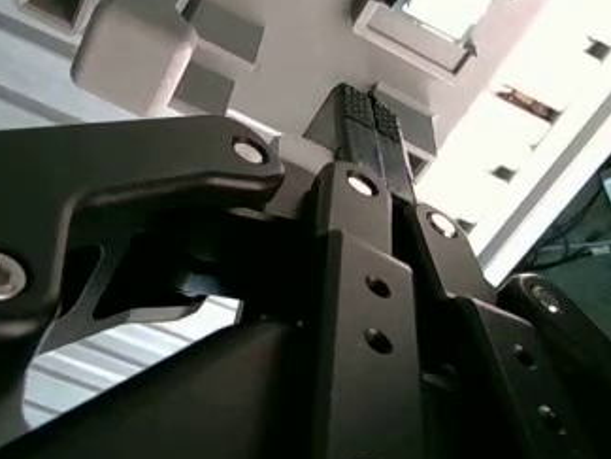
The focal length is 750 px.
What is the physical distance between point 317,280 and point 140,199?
2.5cm

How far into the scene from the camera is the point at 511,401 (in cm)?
8.6

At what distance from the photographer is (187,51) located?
0.211 m

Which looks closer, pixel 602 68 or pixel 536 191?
pixel 602 68

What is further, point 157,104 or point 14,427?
point 157,104

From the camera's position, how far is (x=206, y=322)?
0.478 metres

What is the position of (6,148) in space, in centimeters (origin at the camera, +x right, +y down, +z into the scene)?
(-3.5, -1.0, 8.8)

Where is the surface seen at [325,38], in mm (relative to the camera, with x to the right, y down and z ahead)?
(9, -90, 349)

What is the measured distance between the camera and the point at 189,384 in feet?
0.251

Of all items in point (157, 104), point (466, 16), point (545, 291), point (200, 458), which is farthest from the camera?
point (466, 16)

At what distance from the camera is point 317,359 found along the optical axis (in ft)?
0.262

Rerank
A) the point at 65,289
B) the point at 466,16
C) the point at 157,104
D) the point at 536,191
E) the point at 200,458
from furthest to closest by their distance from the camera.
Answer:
1. the point at 536,191
2. the point at 466,16
3. the point at 157,104
4. the point at 65,289
5. the point at 200,458

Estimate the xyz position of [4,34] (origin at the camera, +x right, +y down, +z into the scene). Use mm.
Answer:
(-149, -96, 364)

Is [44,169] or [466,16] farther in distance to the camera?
[466,16]

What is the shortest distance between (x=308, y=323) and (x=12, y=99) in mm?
341

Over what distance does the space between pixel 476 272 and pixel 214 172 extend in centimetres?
4.6

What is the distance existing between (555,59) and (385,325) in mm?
303

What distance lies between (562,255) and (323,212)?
1451mm

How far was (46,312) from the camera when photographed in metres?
0.072

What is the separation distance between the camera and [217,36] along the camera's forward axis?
1.047 feet

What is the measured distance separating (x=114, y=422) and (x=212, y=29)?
0.275 metres

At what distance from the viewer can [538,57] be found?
356 mm

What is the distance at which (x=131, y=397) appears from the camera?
0.072 metres
